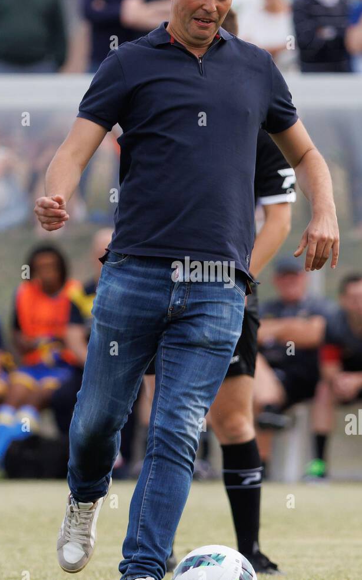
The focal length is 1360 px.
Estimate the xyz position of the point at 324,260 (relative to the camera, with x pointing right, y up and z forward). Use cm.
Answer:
(45, 9, 426)

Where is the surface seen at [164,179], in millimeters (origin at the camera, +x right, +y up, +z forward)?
(-51, 344, 4246)

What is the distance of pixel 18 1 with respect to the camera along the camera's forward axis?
12671 millimetres

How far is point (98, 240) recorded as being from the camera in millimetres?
10961

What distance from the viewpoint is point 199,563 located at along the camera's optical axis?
14.4 ft

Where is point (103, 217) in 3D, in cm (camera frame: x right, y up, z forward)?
(-70, 66, 1243)

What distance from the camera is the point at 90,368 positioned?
433 cm

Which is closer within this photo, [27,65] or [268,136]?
[268,136]

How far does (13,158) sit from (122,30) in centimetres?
151

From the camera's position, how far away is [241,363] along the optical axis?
5.56 m

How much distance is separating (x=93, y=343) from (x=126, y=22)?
8076mm

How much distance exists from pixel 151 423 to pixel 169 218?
2.19ft

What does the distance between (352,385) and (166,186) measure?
24.8ft

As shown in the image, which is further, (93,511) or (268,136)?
(268,136)

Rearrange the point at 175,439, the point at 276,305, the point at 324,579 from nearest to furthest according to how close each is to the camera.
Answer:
the point at 175,439, the point at 324,579, the point at 276,305

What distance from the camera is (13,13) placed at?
41.6ft

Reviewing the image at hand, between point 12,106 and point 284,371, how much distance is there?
3.39 meters

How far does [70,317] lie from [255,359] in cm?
604

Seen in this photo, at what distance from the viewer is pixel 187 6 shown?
4245mm

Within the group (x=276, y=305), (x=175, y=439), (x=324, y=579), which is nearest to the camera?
(x=175, y=439)

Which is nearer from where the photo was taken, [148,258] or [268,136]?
[148,258]

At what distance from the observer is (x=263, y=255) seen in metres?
5.69

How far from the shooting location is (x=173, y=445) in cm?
426
